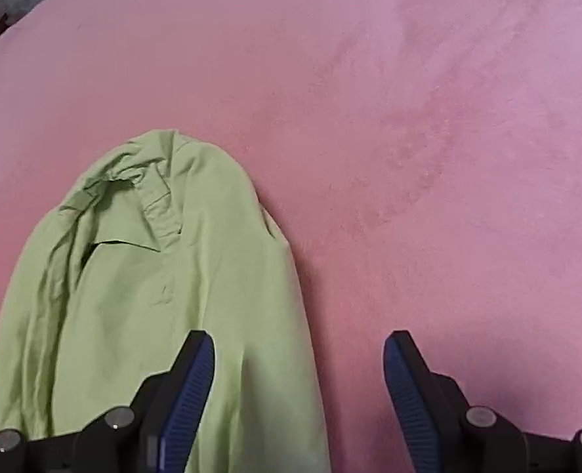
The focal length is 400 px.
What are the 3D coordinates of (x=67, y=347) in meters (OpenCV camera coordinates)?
(-0.121, 0.060, 0.188)

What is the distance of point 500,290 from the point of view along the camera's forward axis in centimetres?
14.6

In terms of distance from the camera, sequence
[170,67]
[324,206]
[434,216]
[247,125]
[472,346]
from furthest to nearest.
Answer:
[170,67] → [247,125] → [324,206] → [434,216] → [472,346]

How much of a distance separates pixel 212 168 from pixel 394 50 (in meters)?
0.14

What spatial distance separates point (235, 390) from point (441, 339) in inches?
3.22

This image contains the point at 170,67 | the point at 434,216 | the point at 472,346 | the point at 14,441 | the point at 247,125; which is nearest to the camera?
the point at 14,441

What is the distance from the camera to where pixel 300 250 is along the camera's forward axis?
0.19 metres

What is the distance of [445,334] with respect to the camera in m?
0.15

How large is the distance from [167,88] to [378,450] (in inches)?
11.33

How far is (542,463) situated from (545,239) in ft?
0.36

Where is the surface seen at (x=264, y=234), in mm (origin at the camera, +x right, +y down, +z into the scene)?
(-11, -1, 164)

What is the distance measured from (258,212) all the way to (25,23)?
36.64 inches

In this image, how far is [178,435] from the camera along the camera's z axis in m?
0.08

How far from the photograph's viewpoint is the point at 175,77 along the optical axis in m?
0.30

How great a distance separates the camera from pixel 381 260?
0.563ft

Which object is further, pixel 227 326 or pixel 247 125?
pixel 247 125

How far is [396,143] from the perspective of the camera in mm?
195

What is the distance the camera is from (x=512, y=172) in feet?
0.54

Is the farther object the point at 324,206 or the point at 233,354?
the point at 324,206

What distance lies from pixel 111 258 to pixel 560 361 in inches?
8.51

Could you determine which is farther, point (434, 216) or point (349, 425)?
point (434, 216)

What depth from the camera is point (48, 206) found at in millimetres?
295

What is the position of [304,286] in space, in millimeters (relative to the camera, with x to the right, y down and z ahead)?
(6, 22, 179)
